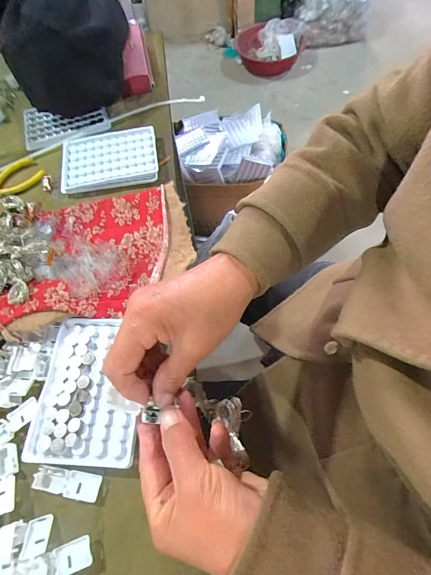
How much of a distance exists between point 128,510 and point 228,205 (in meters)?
0.896

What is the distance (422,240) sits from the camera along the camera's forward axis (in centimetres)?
19.0

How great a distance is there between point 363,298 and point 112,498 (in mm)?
256

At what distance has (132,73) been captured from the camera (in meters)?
0.505

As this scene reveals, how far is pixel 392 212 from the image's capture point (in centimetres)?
23.1

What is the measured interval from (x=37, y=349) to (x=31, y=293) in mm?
60

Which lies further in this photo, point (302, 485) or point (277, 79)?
point (277, 79)

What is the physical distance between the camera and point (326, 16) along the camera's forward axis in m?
1.644

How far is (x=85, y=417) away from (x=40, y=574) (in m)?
0.109

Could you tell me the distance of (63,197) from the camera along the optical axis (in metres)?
0.448

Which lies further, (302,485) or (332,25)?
(332,25)

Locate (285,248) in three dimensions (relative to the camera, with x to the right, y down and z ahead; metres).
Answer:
(0.053, -0.030, 0.253)

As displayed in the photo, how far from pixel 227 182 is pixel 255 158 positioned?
0.353 ft

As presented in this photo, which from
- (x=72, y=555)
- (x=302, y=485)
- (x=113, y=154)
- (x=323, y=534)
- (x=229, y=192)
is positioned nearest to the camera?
(x=323, y=534)

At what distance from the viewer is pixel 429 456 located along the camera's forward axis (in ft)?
0.553

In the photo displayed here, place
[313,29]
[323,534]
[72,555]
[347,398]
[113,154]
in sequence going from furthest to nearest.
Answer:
[313,29], [113,154], [347,398], [72,555], [323,534]

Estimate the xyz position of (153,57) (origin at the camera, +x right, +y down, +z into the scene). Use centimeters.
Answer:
(-10.6, -39.6, 57.2)

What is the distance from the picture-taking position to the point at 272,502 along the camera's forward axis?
203 mm

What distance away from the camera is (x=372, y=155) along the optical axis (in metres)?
0.276

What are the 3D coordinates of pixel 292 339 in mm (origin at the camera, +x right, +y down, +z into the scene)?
(96, 64, 419)

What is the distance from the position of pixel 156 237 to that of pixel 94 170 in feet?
0.494

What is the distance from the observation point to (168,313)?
0.755ft

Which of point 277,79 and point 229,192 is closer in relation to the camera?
point 229,192
